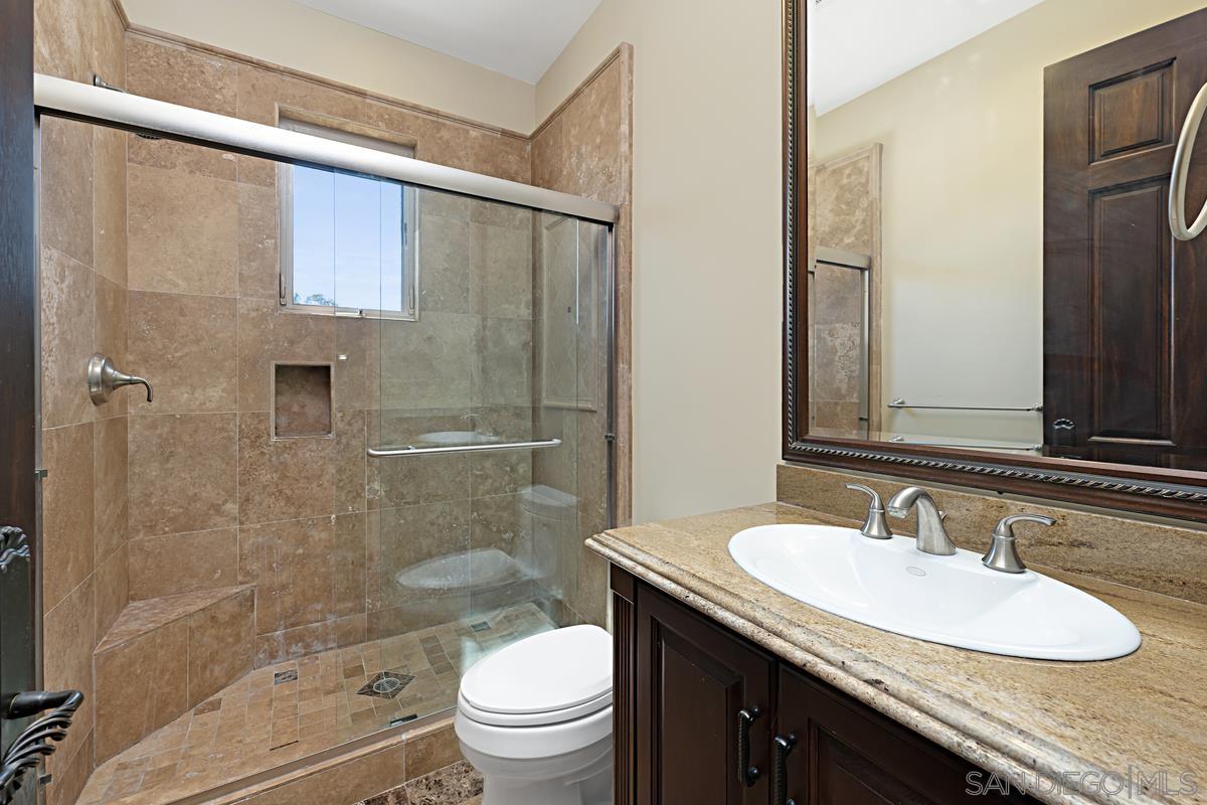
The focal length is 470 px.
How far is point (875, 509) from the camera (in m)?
0.905
